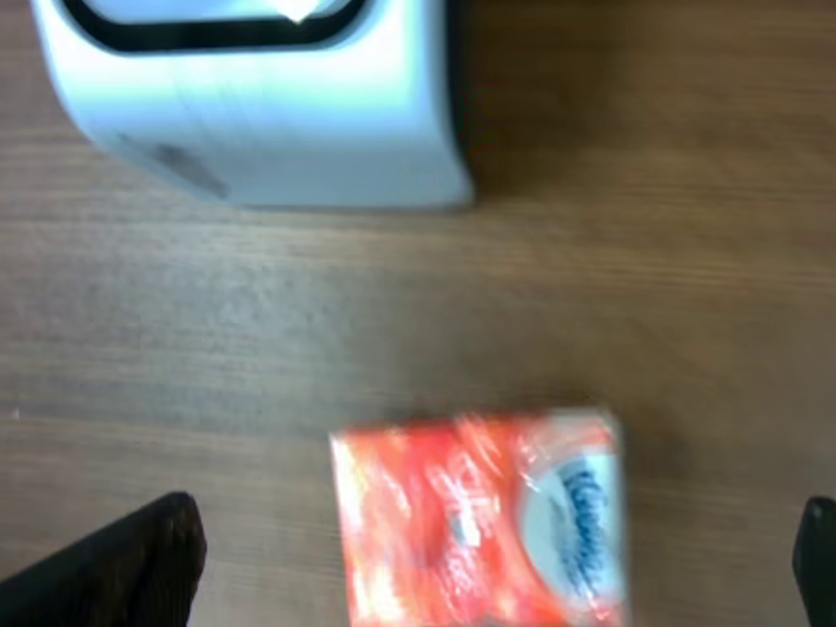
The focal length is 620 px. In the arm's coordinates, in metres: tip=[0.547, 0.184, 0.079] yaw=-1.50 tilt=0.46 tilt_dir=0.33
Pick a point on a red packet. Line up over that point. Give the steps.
Red packet: pixel (477, 496)
Where the gripper would land: (528, 446)
Offset right in the image ≈ -0.013 m
Offset up in the image ≈ -0.013 m
Image right, in the arm's axes = (cos(yaw), sin(yaw)) = (cos(-1.50), sin(-1.50)) = (0.071, -0.997)
Image up, in the arm's axes = (-sin(yaw), cos(yaw)) = (0.997, 0.071)
Move = offset right × image right + offset up × image up = -0.013 × (0.071, -0.997) + (-0.013) × (0.997, 0.071) = (-0.014, 0.012) m
Goal = tip + move = (0.547, 0.184) + (-0.014, 0.012) = (0.533, 0.196) m
Length of the move = √((-0.014)² + 0.012²) = 0.018 m
Lined up already (within 0.02 m)? 0.018 < 0.02, so yes
